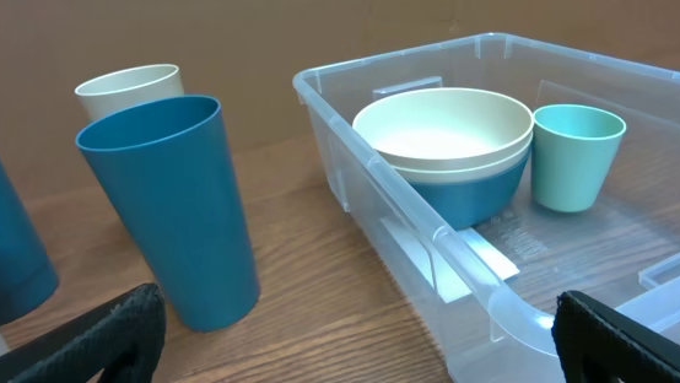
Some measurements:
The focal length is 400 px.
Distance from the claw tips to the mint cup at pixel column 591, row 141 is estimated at 30.1 centimeters.
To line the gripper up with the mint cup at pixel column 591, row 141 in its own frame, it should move 18.7 centimeters right and 5.5 centimeters down.
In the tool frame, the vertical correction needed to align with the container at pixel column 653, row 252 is 14.0 centimeters down.
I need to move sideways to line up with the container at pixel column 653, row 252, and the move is 24.4 centimeters right.
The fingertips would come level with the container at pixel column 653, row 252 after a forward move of 19.4 centimeters.
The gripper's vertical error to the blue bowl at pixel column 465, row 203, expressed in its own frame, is 10.8 centimeters down.
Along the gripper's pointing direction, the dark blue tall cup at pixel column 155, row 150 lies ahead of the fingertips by 13.8 centimeters.
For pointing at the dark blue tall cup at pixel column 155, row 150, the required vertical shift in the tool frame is down.
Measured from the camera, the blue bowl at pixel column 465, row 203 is 34.0 centimeters away.
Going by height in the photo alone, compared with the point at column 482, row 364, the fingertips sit higher.
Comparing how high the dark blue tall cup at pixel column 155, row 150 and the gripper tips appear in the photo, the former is higher.
